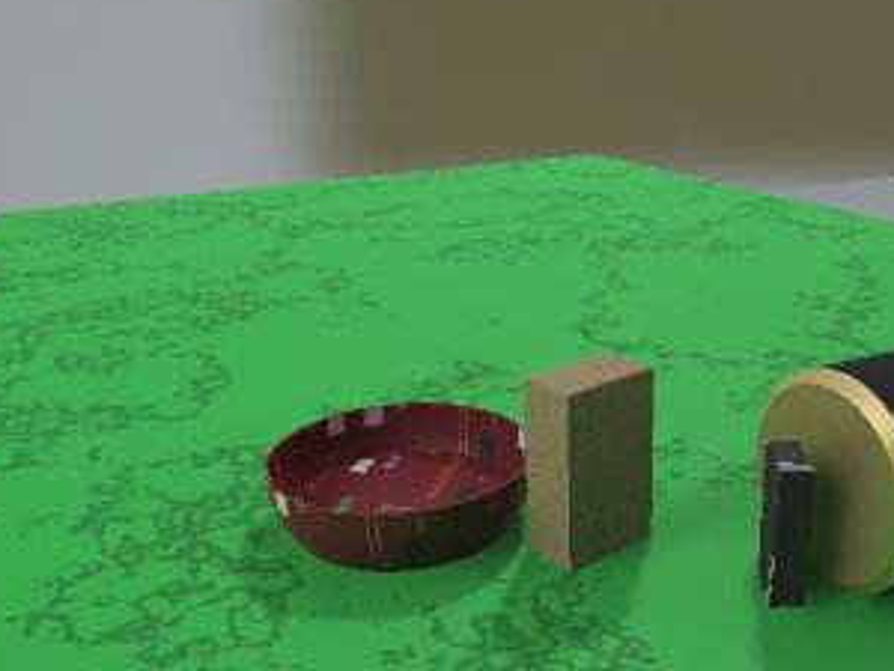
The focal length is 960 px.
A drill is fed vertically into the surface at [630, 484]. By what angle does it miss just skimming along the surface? Around 0 degrees.
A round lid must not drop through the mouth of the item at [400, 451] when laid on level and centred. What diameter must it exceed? Around 10.1 cm.
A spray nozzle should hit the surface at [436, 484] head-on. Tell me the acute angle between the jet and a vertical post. Around 0 degrees.
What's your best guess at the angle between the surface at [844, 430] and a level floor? Around 90 degrees.
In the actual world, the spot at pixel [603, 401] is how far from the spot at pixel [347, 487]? Around 12.4 cm.
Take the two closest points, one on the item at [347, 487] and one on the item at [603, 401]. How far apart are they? Around 0.5 cm.
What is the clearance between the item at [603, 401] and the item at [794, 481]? Around 4.3 cm.
